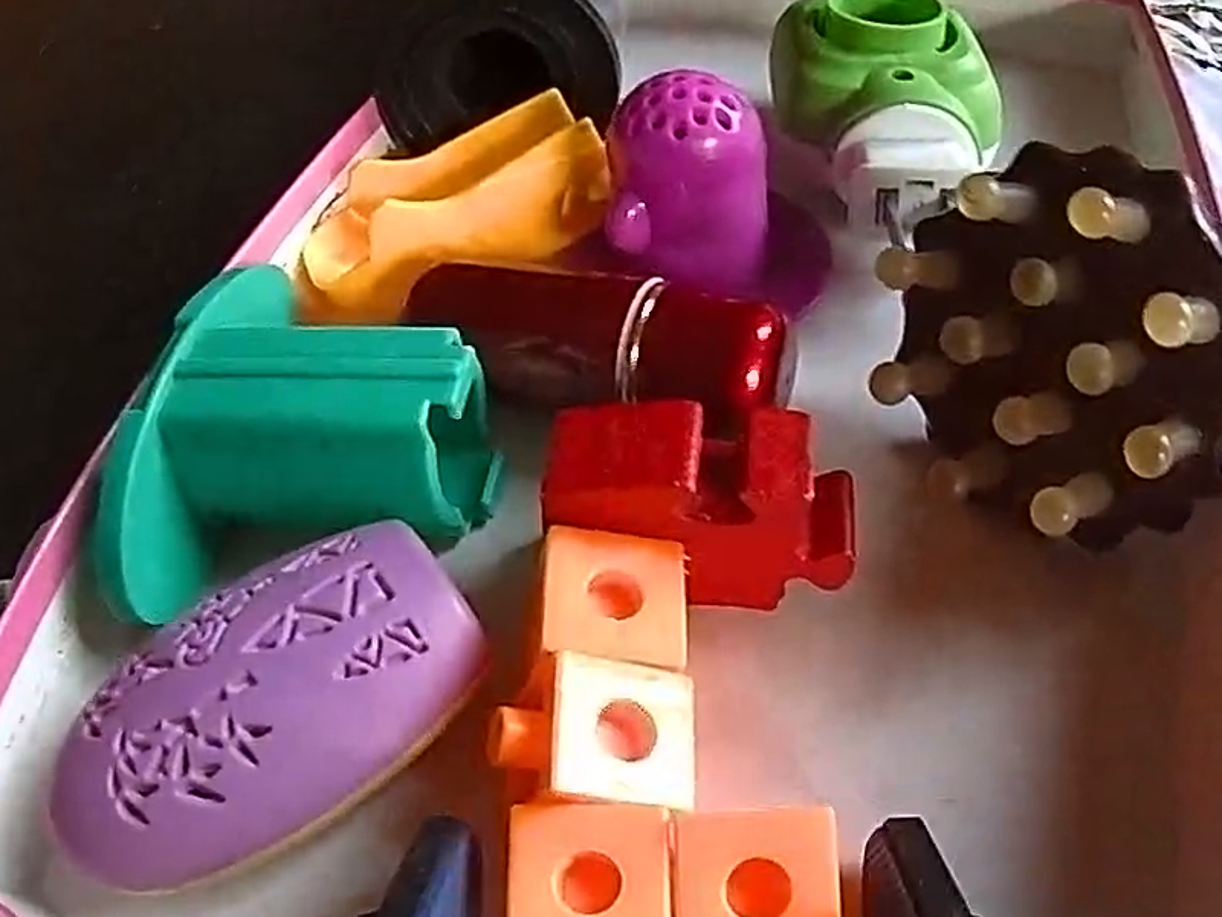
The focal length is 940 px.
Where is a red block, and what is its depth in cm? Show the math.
Location: (747, 506)
Endpoints: (543, 489), (853, 516)
Size in the image = √((853 - 543)² + (516 - 489)²) = 311 px
Real size ≈ 4.6 cm
Depth = focal length · real size / size in the image = 940 · 4.6 / 311 = 13.9 cm
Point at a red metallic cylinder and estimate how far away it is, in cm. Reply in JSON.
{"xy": [552, 333], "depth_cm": 15.2}
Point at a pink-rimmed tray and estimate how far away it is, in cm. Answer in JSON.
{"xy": [1086, 726], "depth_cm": 13.3}
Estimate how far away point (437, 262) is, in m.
0.176
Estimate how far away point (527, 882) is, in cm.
10.7
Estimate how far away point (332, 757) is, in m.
0.118
